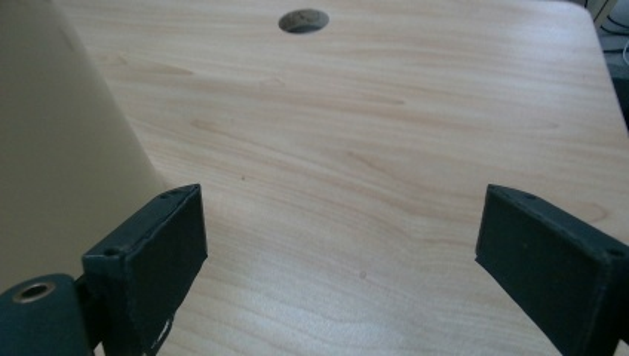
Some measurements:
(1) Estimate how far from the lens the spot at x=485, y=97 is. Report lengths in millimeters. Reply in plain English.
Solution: From where the picture was taken, the spot at x=485, y=97 is about 229 mm away.
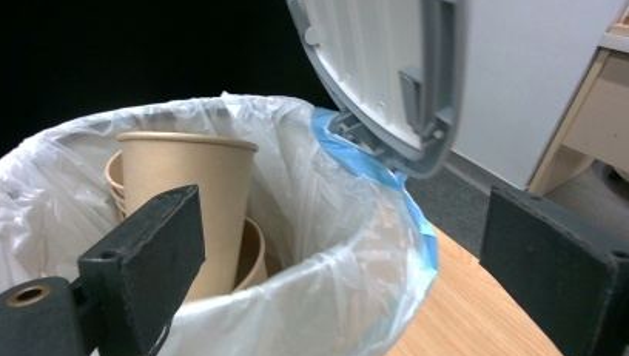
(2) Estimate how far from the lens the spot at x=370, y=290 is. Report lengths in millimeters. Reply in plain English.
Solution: From where the picture was taken, the spot at x=370, y=290 is about 154 mm away.
